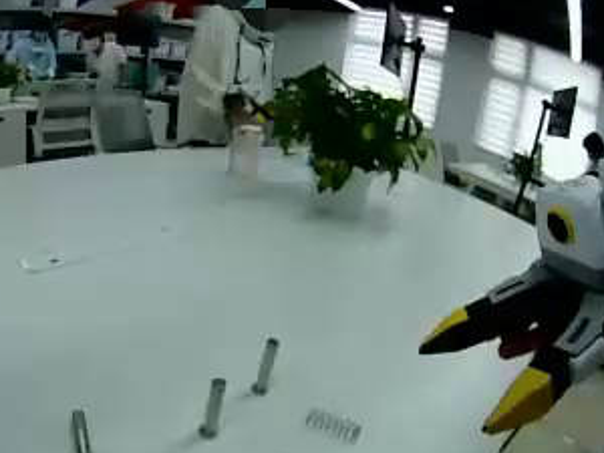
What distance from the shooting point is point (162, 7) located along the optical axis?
520.2 cm

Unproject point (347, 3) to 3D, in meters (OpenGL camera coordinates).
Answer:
(0.889, 3.375, -5.857)

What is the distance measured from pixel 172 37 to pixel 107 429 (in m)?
5.83

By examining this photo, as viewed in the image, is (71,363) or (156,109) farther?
(156,109)

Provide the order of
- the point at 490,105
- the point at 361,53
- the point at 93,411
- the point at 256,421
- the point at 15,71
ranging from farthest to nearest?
1. the point at 361,53
2. the point at 490,105
3. the point at 15,71
4. the point at 256,421
5. the point at 93,411

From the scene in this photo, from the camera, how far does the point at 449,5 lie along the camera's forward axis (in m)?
5.14

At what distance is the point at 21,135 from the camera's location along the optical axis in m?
2.43

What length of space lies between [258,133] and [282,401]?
849 millimetres

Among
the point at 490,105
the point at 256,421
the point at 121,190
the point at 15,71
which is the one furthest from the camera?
the point at 490,105

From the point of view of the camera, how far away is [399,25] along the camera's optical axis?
217.6 centimetres

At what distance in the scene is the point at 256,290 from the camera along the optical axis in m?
0.57

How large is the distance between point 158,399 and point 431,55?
621.1 centimetres

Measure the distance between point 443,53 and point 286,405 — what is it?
6127 millimetres

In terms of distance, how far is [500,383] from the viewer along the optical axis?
0.51 m

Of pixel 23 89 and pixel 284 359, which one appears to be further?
pixel 23 89

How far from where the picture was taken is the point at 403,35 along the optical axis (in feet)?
7.42

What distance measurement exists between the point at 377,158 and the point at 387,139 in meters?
0.05

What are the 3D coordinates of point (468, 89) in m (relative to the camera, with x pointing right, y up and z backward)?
(2.351, 1.898, -5.349)

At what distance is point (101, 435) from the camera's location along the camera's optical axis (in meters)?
0.28

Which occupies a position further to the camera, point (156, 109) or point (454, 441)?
point (156, 109)

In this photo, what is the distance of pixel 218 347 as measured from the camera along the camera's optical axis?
0.43 metres

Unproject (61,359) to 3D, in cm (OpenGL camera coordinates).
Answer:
(-22.8, -12.5, -34.6)
